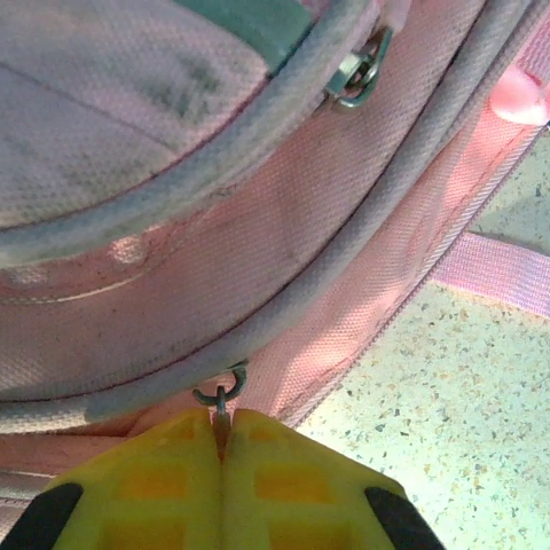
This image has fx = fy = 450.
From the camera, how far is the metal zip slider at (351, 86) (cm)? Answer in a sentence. The metal zip slider at (351, 86) appears at a camera distance of 7.9 cm.
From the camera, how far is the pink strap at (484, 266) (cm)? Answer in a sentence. The pink strap at (484, 266) appears at a camera distance of 19.3 cm.
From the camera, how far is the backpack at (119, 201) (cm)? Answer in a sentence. The backpack at (119, 201) appears at a camera distance of 6.8 cm.
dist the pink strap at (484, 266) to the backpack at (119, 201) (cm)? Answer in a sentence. Between the pink strap at (484, 266) and the backpack at (119, 201), the distance is 18.2 cm.
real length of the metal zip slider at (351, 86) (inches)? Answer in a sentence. The maximum extent of the metal zip slider at (351, 86) is roughly 0.6 in.
